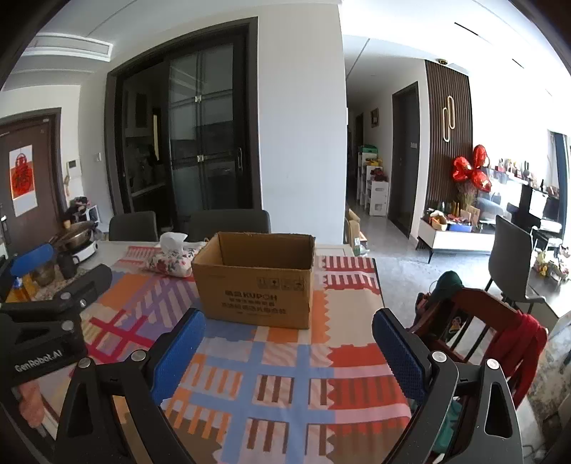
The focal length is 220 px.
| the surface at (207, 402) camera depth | 0.9 ft |
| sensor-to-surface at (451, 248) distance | 6.2 ft |
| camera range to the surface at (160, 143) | 9.6 ft |
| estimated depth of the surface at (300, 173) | 4.7 ft |
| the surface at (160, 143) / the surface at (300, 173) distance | 9.7 ft |
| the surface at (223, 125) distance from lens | 4.6 ft |
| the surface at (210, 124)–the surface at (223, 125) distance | 0.4 ft |
